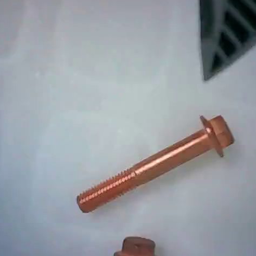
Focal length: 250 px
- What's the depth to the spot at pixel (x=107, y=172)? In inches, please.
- 9.8in
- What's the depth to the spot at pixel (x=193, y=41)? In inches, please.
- 9.4in
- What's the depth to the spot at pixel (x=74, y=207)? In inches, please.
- 9.9in
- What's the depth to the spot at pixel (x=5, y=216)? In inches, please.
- 9.7in
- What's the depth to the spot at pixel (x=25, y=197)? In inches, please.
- 9.7in
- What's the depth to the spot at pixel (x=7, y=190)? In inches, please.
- 9.6in
